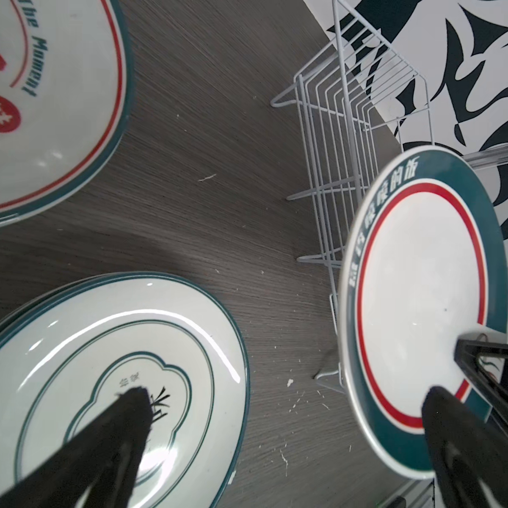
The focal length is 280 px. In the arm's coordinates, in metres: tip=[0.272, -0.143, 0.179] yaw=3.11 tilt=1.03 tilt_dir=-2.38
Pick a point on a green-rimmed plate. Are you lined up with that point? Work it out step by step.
Green-rimmed plate: pixel (127, 330)
Spot straight below the gripper: (126, 358)
Gap right in the picture ≈ -0.003 m
Gap up in the picture ≈ 0.016 m
Picture right, in the arm's axes = (cos(yaw), sin(yaw)) = (cos(3.11), sin(3.11)) = (-1.000, 0.032)
Picture up, in the arm's axes = (-sin(yaw), cos(yaw)) = (-0.032, -1.000)
Move = gap right · picture right + gap up · picture up = -0.003 · (-1.000, 0.032) + 0.016 · (-0.032, -1.000) = (0.002, -0.016) m
New position = tip + move = (0.272, -0.143) + (0.002, -0.016) = (0.274, -0.159) m
Distance to move = √(0.002² + (-0.016)²) = 0.016 m
Lined up (within 0.02 m)? 0.016 < 0.02, so yes
